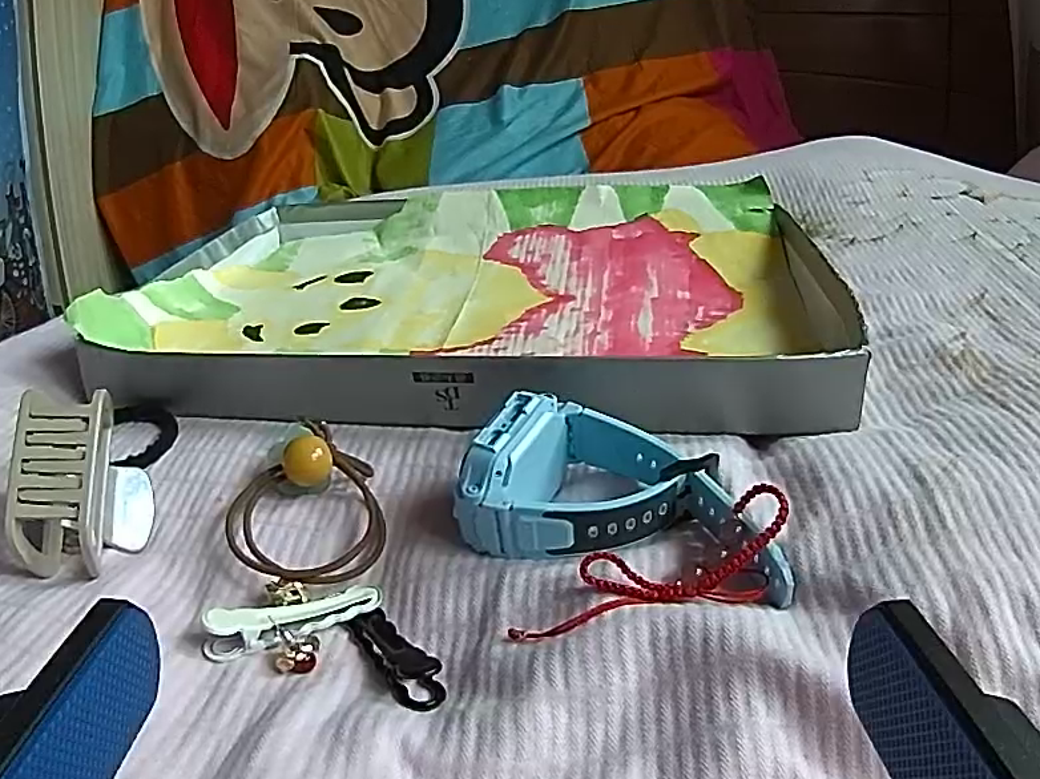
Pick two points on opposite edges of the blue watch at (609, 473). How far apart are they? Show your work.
Actual span ≈ 7.8 cm
Edge pixels: (459, 473), (716, 473)
Apparent span = 716 - 459 = 257 px
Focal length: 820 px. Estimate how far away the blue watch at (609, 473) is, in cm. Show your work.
Depth = focal length × actual span / apparent span = 820 × 7.8 / 257 = 24.9 cm
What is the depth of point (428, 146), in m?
1.406
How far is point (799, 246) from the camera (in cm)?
43.2
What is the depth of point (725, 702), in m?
0.183
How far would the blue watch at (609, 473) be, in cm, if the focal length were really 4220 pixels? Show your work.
Depth = focal length × actual span / apparent span = 4220 × 7.8 / 257 = 128.1 cm
